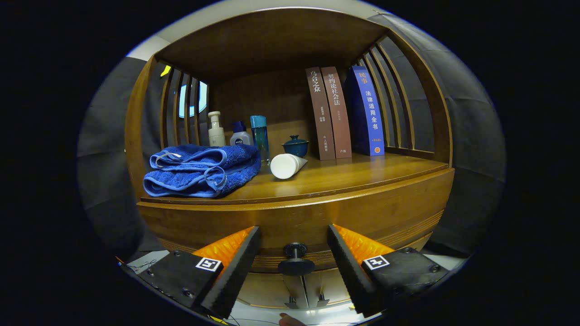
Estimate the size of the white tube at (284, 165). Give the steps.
Real span: about 4.5 cm
Edge pixels: (273, 175), (296, 155)
Span in the image = sqrt((296 - 273)^2 + (175 - 155)^2) = 30 px
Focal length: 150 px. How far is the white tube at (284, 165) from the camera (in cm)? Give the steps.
Distance from the camera = focal length * real span / span in the image = 150 * 4.5 / 30 = 22.5 cm
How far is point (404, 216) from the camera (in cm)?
13.1
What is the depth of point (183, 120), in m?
0.295
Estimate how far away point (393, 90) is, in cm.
24.8
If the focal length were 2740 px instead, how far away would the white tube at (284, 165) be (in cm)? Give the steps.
Distance from the camera = focal length * real span / span in the image = 2740 * 4.5 / 30 = 411.0 cm
